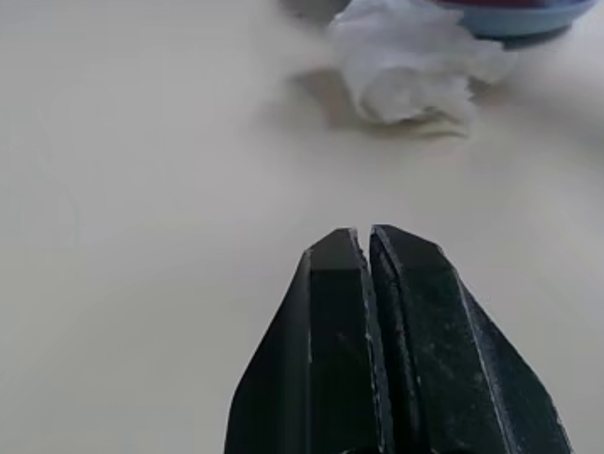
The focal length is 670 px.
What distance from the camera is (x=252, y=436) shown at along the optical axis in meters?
0.064

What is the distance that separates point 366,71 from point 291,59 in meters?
0.076

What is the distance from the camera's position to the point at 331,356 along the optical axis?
6.6 centimetres

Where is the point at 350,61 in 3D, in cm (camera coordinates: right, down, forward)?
(2.2, -7.5, 29.8)

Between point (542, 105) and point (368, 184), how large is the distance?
117mm

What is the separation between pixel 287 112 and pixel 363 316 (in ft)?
0.811

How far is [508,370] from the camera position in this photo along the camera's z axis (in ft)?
0.226

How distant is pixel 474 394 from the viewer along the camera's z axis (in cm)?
6.3

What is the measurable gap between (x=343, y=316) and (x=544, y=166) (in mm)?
239

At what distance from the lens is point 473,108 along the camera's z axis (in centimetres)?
31.0

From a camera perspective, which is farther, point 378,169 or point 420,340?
point 378,169

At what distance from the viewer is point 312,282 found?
0.255 feet

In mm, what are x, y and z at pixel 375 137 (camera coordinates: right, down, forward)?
(33, -40, 296)

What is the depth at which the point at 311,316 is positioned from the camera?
0.235 ft

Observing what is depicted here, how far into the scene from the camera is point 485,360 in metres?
0.067

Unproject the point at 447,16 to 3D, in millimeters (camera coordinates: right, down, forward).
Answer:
(70, -101, 312)

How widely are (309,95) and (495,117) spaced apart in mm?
90

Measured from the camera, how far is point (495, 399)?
2.51 inches

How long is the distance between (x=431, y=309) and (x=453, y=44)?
256 millimetres

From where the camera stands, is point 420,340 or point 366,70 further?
point 366,70
